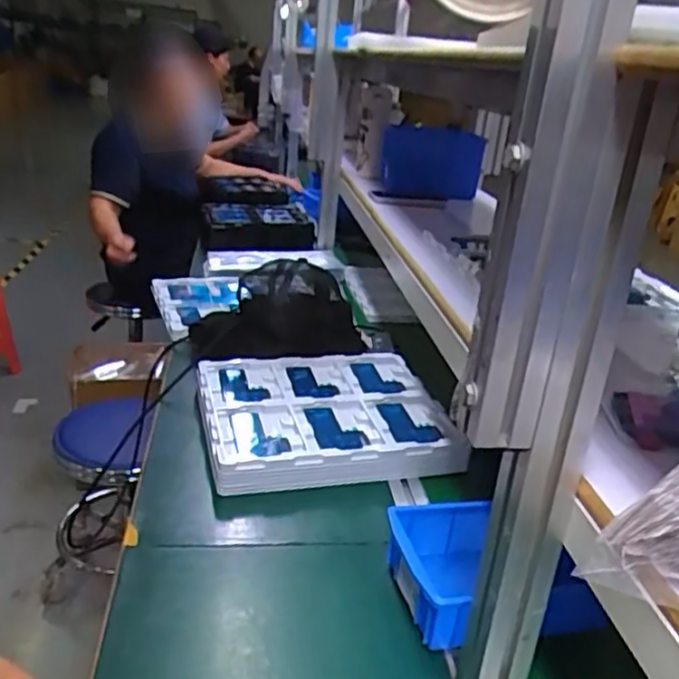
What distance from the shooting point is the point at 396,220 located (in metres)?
1.296

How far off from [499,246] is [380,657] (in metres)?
0.386

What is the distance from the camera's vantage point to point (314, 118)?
1.513m

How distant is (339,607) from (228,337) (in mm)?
503

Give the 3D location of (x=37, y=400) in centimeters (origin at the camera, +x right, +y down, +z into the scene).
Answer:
(-101.4, 20.5, 225.8)

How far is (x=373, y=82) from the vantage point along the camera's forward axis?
1.360 m

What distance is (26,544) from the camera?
66.45 inches

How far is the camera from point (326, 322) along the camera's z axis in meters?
1.101

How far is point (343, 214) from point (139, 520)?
1.090 meters

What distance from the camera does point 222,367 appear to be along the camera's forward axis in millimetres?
1019

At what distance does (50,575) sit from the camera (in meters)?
1.532

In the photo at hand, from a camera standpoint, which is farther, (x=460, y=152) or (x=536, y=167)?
(x=460, y=152)

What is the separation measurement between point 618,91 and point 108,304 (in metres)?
2.093

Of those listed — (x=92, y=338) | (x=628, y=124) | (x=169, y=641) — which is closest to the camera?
(x=628, y=124)

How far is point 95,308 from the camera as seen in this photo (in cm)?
226.3

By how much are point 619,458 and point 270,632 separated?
33.4 centimetres

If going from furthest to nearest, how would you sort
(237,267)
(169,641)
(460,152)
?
(237,267) > (460,152) > (169,641)

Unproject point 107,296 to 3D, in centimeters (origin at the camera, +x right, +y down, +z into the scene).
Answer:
(-77.7, -14.4, 224.9)

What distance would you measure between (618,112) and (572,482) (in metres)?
0.241

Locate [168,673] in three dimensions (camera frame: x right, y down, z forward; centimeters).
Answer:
(-14.1, 27.6, 55.5)

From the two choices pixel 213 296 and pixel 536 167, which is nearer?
pixel 536 167

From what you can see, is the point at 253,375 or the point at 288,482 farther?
the point at 253,375

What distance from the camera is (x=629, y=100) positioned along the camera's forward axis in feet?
1.202
